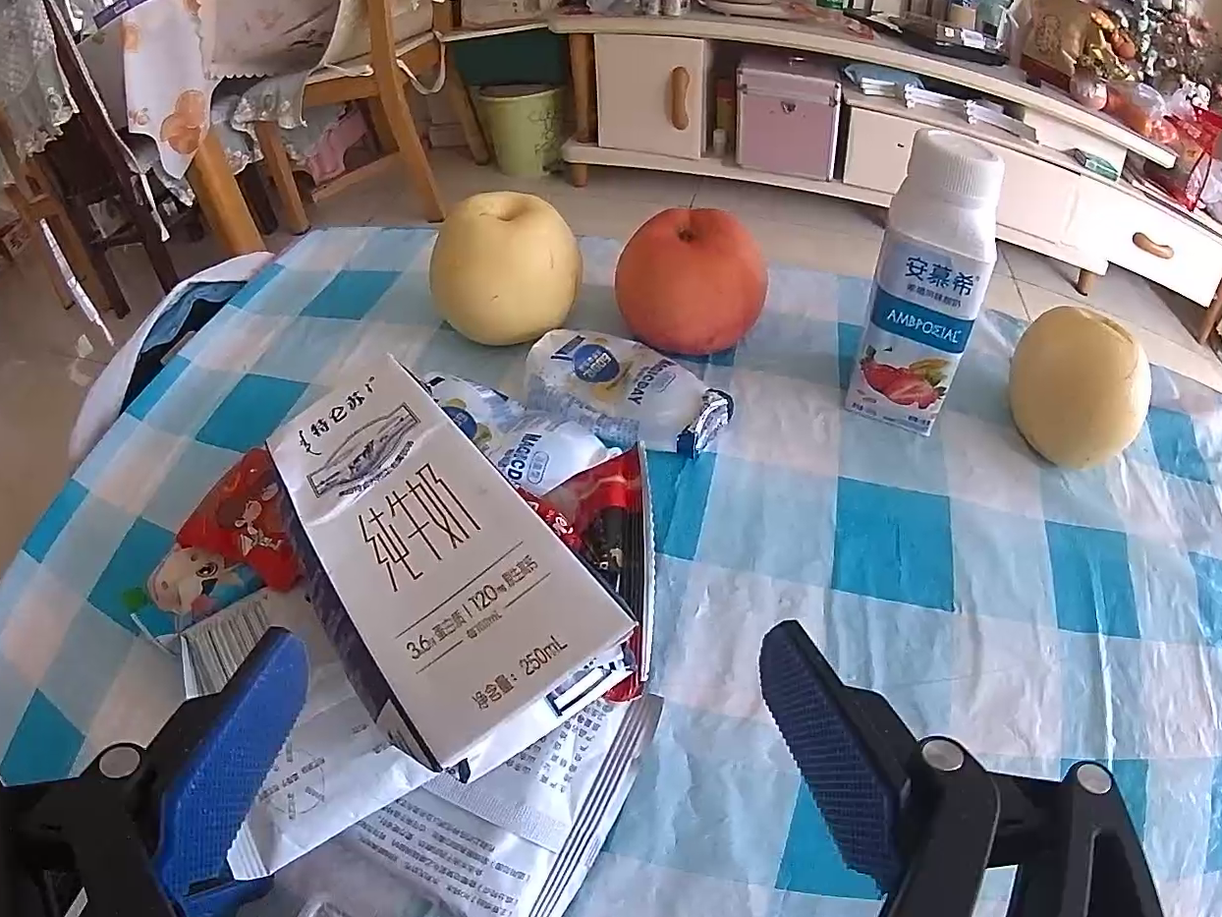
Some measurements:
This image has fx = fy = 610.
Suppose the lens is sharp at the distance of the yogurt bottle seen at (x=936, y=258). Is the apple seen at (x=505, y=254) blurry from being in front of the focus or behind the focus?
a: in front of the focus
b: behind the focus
b
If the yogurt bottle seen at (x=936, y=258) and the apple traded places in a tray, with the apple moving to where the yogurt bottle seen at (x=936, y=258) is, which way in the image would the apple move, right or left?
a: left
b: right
b
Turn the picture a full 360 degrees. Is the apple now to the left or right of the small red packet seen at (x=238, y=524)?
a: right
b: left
a
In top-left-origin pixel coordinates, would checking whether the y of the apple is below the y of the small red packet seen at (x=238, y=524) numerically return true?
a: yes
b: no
a
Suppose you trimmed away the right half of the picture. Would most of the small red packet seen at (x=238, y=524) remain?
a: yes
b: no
a
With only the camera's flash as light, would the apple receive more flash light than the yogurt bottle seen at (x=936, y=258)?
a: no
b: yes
a
